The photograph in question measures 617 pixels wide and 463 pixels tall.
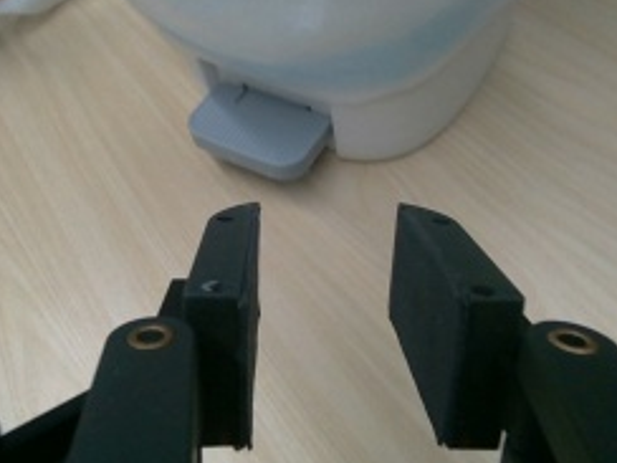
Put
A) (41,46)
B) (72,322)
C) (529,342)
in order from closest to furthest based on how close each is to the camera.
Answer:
1. (529,342)
2. (72,322)
3. (41,46)

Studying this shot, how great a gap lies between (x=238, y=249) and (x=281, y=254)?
173 millimetres

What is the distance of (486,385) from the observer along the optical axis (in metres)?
0.079

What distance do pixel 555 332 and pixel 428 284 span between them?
0.020 m

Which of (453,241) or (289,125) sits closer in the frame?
(453,241)

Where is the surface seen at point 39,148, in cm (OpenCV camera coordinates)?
(-15.8, -4.9, 31.0)

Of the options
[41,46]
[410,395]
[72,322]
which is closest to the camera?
[410,395]

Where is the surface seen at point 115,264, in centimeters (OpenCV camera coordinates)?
(-9.5, 1.6, 26.6)

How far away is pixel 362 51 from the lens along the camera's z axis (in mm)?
200

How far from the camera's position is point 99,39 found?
1.164ft

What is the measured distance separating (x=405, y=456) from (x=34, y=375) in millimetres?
163

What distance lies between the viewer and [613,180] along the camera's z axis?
267mm

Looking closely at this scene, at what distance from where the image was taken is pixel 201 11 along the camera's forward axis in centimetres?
19.5

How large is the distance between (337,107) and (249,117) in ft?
0.153

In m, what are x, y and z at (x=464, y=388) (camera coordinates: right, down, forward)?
(0.021, 0.022, 0.079)

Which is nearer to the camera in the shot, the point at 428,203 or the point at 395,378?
the point at 395,378

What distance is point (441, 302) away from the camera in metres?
0.082

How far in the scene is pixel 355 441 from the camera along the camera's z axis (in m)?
0.218

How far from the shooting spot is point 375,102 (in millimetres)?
237

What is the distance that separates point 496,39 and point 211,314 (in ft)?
0.848

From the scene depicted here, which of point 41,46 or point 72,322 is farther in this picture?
point 41,46

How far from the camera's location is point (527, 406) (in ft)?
0.238

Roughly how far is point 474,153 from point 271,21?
13.8cm
